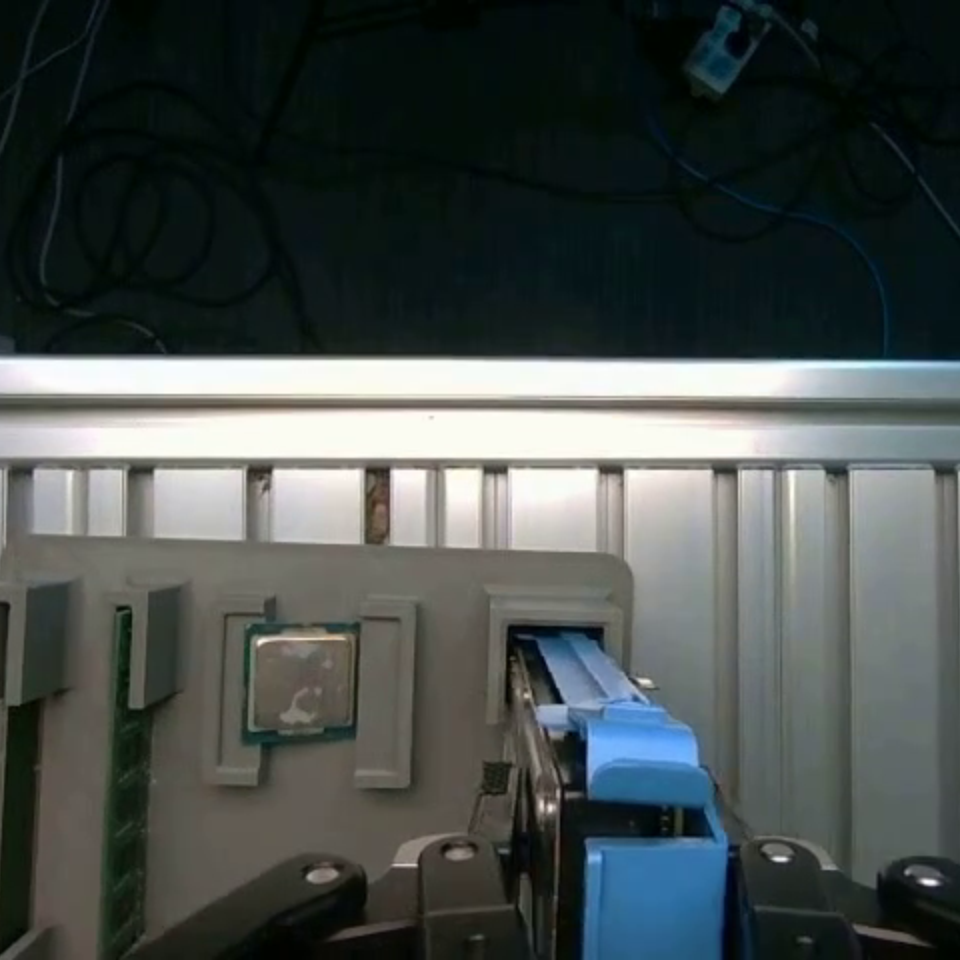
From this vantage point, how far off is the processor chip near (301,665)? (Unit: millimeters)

248

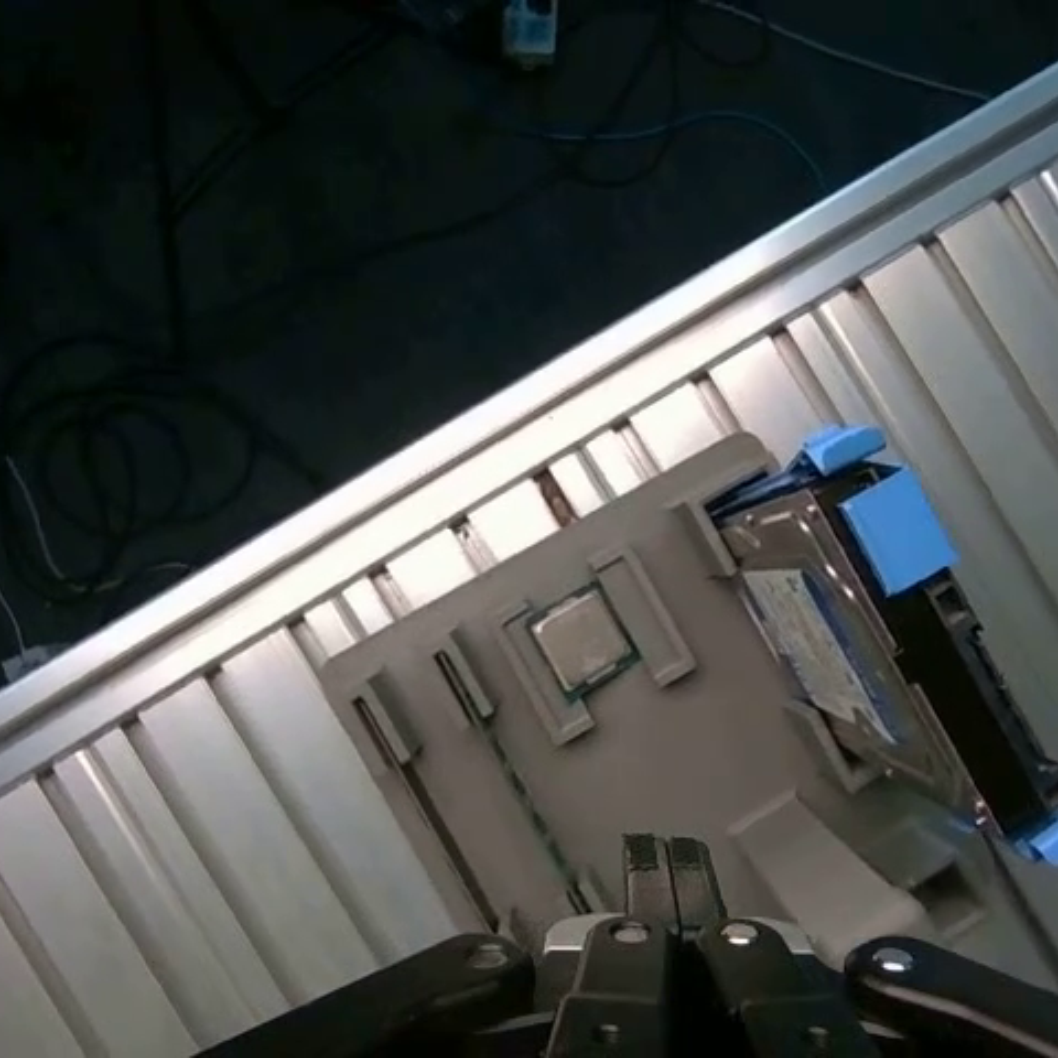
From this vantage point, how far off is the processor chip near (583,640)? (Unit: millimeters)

349

